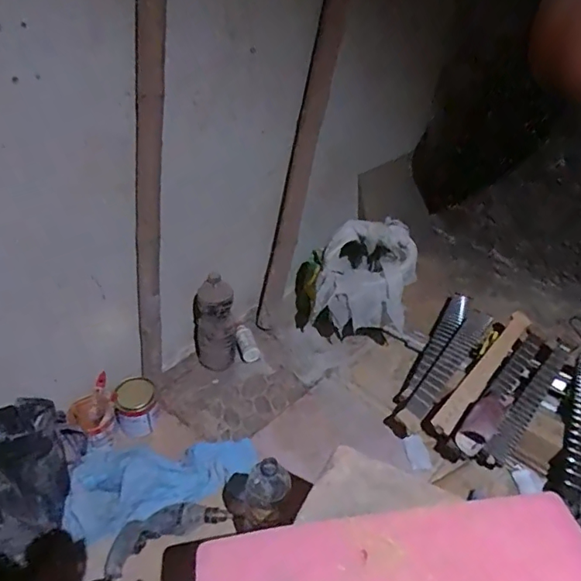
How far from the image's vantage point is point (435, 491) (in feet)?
2.505

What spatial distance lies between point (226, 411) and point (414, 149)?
111.0cm

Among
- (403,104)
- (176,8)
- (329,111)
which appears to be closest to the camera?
(176,8)

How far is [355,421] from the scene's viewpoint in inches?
52.19

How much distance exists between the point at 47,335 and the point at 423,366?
95.3cm

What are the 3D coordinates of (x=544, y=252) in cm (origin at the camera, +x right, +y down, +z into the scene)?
(88.4, -13.3, 173.7)

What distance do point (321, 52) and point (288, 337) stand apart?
79.2cm

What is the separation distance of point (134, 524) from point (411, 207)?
140.9cm

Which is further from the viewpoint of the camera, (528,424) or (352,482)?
(528,424)

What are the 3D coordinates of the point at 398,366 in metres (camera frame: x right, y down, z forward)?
(0.320, 0.223, 1.482)

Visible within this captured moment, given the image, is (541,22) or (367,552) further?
(541,22)

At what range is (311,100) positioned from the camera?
1.312m

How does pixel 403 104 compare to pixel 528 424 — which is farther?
pixel 403 104

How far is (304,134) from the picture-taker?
4.484 feet

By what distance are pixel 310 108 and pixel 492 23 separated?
0.651 meters

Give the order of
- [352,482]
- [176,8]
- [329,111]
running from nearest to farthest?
[352,482], [176,8], [329,111]

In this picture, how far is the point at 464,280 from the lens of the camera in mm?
1751

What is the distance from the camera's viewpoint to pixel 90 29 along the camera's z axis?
0.719 m

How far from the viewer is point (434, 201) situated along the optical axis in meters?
1.919

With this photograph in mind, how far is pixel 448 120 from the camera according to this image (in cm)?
173.0

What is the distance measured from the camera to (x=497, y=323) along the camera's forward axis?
1.605 metres

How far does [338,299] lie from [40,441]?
0.801 metres

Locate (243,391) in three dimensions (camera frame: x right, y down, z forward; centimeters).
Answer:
(-13.4, 29.0, 143.9)
